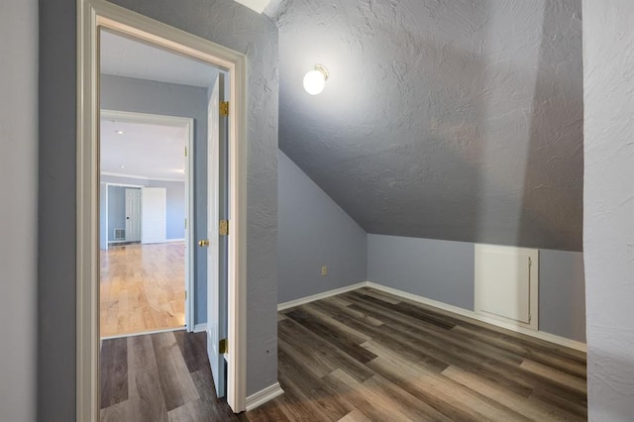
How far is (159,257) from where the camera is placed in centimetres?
630

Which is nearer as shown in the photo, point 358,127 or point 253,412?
point 253,412

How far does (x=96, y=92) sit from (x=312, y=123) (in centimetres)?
154

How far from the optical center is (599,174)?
55cm

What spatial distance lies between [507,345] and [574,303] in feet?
2.01

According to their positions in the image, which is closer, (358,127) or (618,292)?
(618,292)

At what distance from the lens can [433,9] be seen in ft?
3.83

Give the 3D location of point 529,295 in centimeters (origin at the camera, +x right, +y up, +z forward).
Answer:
(191, -76, 226)

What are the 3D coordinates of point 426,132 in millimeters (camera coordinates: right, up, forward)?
(754, 542, 1733)

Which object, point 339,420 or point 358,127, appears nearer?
point 339,420

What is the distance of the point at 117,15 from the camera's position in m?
1.05

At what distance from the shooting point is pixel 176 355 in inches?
77.7

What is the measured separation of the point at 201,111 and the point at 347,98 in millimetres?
1487

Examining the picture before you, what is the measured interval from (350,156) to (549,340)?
92.4 inches

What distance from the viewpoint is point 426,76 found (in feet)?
4.72

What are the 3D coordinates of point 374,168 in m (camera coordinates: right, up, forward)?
(0.54, 0.39, 2.36)

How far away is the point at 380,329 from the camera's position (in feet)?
7.87

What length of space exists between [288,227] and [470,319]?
217 cm

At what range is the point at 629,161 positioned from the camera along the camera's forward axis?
0.52 m

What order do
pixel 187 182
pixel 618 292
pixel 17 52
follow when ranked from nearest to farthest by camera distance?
pixel 618 292 < pixel 17 52 < pixel 187 182

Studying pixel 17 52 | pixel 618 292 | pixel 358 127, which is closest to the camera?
pixel 618 292

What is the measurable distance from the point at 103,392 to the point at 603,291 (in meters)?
2.39

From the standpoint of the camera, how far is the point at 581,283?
2.00 m
